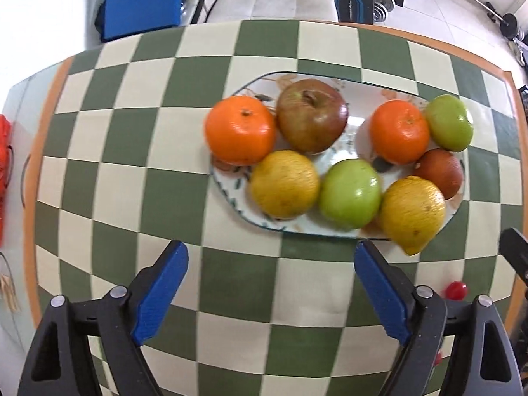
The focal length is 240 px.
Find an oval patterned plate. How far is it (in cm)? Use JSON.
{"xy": [363, 98], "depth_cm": 22.8}
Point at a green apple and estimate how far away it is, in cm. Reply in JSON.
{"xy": [350, 192], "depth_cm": 17.8}
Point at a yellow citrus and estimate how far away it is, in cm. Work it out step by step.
Position in the image: (286, 180)
Edges: (263, 158), (307, 210)
Size in pixels = √((307 − 263)² + (210 − 158)²) = 68 px
Physical size ≈ 5.3 cm
Depth = focal length × physical size ÷ size in pixels = 240 × 5.3 ÷ 68 = 18.7 cm
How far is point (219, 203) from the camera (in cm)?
23.6
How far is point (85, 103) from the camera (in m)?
0.267
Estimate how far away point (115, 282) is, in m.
0.226
